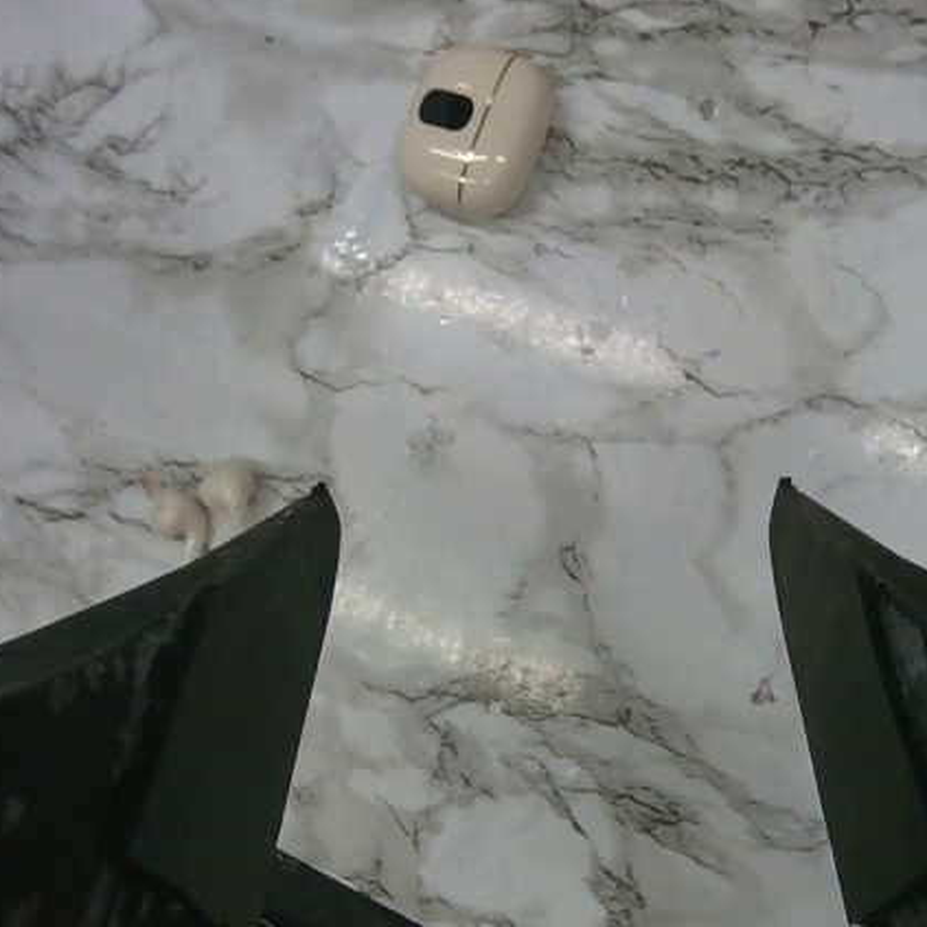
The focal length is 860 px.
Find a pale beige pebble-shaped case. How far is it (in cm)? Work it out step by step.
Location: (476, 128)
Edges: (448, 211), (501, 51)
Size in pixels = √((501 - 448)² + (211 - 51)²) = 169 px
True size ≈ 5.3 cm
Distance = focal length × true size / size in pixels = 860 × 5.3 / 169 = 27.0 cm
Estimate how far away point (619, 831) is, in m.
0.259
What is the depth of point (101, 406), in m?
0.309
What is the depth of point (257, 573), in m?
0.114
